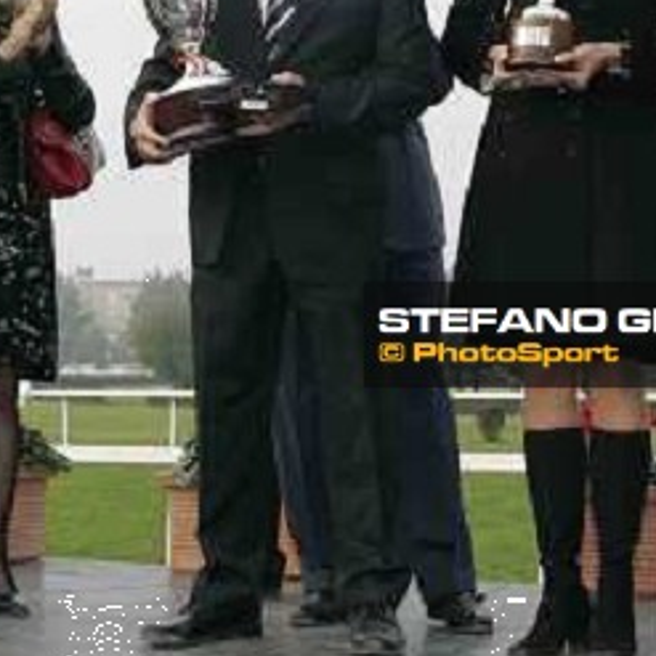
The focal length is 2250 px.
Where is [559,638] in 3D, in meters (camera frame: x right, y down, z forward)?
(0.41, 0.55, 4.05)

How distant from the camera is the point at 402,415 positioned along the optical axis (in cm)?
455

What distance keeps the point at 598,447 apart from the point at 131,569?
205 centimetres

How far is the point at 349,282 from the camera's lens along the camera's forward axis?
13.4 ft

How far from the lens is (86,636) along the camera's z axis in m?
4.31

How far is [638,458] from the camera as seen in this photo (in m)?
4.07

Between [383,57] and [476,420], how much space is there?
5.90ft

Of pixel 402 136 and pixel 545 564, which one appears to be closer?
pixel 545 564

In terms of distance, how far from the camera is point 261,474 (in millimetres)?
4212

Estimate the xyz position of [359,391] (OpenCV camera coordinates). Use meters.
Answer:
(0.06, 0.11, 4.11)

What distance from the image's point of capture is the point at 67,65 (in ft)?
14.8

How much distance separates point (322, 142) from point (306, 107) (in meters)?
0.13

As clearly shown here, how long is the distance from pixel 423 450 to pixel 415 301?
1.57 ft

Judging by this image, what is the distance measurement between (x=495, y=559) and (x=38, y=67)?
3.59 metres

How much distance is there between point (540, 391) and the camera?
13.4 feet

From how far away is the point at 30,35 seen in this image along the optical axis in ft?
14.3

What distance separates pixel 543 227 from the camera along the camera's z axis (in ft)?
13.3

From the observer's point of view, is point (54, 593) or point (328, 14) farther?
point (54, 593)

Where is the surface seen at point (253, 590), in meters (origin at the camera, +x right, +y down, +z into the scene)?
(-0.14, 0.49, 4.23)

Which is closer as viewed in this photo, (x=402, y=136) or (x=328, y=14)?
(x=328, y=14)

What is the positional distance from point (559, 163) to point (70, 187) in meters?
1.07
